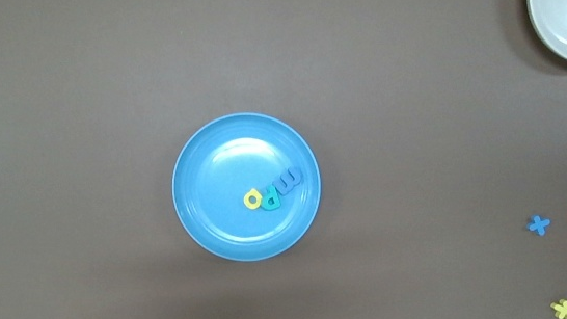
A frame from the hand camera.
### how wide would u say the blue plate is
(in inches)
approx. 7.8 in

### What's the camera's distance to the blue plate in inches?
approx. 21.7 in

